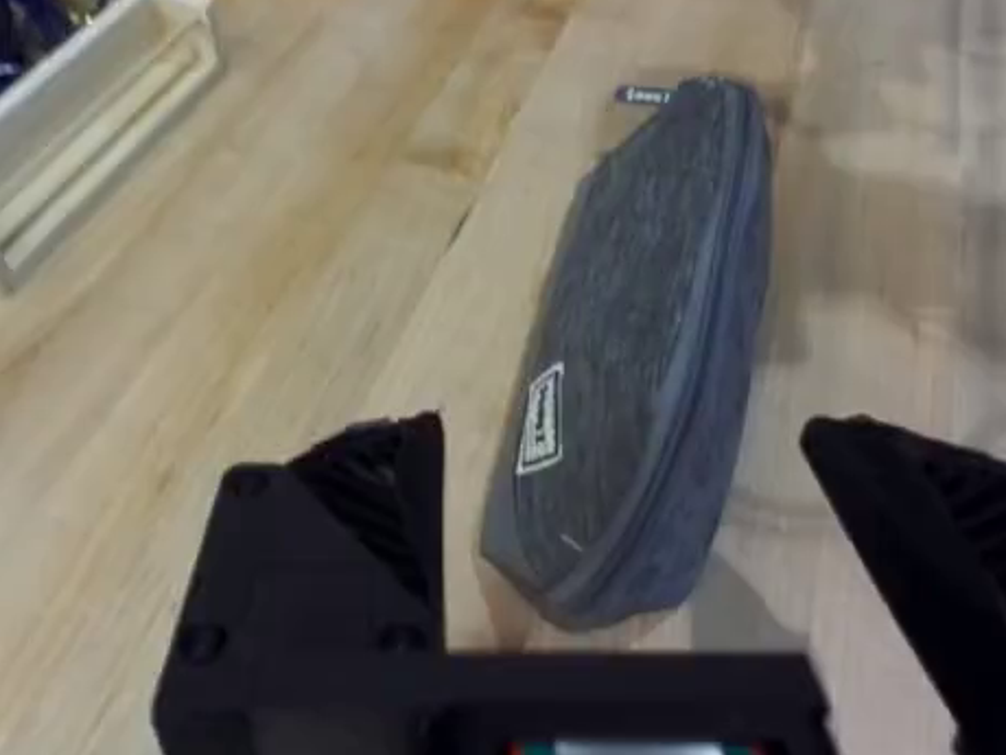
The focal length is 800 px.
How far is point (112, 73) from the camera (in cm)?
40.2
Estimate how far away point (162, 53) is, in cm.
42.1
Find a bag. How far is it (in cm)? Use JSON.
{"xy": [617, 460], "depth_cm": 22.6}
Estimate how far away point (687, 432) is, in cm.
21.9
